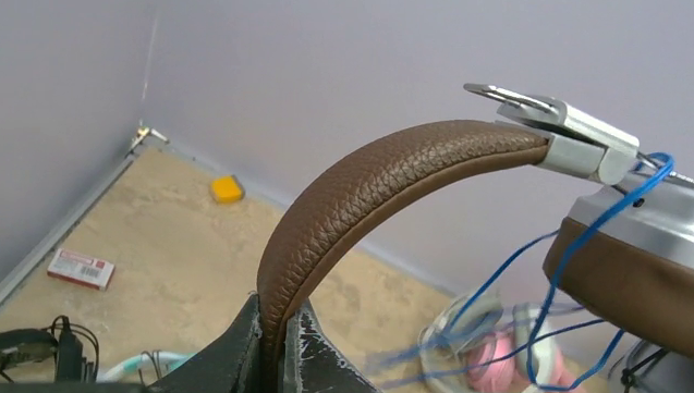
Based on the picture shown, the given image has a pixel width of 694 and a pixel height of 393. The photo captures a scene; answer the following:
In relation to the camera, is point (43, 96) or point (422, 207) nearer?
point (43, 96)

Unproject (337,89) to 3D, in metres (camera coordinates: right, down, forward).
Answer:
(-0.016, -0.156, 0.702)

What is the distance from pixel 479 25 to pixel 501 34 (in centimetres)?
2.9

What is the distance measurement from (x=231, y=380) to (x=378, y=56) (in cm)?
62.4

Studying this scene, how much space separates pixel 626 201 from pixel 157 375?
53.5 cm

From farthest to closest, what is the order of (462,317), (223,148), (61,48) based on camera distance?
(223,148)
(462,317)
(61,48)

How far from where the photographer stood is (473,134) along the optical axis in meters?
0.118

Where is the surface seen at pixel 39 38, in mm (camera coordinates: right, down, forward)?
(-312, -160, 457)

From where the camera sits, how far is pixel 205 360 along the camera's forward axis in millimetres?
86

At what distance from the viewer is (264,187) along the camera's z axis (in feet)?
2.760

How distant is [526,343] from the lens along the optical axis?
66.2 cm

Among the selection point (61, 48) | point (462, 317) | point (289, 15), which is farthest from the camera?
point (462, 317)

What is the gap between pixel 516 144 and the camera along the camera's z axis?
120 mm

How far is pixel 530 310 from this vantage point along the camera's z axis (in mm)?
709

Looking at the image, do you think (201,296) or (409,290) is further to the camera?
(409,290)

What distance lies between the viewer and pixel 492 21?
60.0 cm

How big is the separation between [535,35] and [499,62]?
0.050 m

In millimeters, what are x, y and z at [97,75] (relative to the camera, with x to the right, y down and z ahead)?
(-332, -160, 604)

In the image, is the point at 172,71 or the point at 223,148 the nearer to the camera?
the point at 172,71

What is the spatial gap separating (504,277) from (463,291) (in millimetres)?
81

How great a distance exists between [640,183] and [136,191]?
0.716 metres

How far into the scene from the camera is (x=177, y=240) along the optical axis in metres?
0.703

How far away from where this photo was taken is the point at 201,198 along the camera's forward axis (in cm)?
77.4
